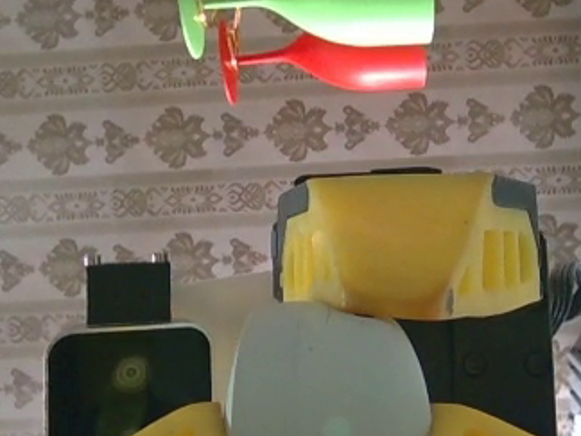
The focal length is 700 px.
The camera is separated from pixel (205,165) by 0.79m.
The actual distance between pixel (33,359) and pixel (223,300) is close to 0.71m.
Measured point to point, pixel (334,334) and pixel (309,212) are 0.04m apart.
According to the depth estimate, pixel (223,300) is 0.20m from the camera.
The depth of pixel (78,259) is 0.82m.
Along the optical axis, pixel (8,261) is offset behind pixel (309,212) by 0.69m.
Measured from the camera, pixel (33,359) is 0.84m away.
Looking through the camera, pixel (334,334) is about 0.10m away.
